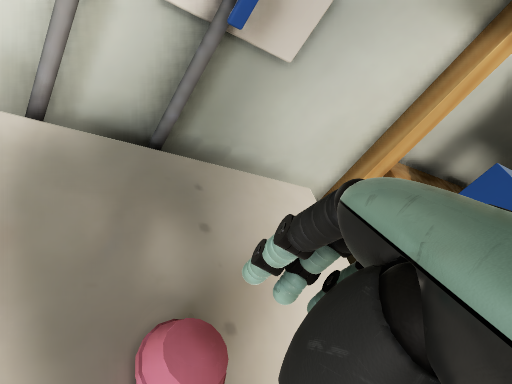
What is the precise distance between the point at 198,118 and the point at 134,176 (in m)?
0.154

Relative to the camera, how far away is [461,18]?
0.527 metres

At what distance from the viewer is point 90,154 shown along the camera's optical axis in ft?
1.277

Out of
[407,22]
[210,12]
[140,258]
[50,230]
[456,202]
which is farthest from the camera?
[407,22]

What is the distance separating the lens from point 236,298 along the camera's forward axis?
0.365 meters

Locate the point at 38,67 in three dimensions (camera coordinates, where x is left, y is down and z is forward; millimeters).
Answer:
(220, -126, 374)

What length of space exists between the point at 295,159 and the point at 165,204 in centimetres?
30.6

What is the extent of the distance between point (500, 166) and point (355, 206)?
0.563 meters

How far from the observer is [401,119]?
639 mm

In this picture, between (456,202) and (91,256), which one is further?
(91,256)

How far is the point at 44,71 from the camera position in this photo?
37.2 centimetres

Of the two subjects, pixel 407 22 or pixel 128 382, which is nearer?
pixel 128 382

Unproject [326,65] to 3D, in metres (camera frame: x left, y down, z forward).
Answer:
(-0.099, -0.177, 0.518)

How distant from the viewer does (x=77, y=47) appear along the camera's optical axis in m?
0.402

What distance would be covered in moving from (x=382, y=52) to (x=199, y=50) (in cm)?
27.5

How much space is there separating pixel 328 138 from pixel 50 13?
43.0cm

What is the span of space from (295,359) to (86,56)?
0.428 meters

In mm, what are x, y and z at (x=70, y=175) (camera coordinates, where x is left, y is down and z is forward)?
(178, -16, 356)

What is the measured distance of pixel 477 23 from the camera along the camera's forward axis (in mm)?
543

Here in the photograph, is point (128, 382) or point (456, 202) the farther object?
point (128, 382)

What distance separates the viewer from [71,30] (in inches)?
15.25

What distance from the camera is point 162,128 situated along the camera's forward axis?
469 millimetres

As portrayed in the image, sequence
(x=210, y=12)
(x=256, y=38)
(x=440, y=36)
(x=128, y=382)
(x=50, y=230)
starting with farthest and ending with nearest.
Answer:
(x=440, y=36) > (x=256, y=38) > (x=210, y=12) > (x=50, y=230) > (x=128, y=382)
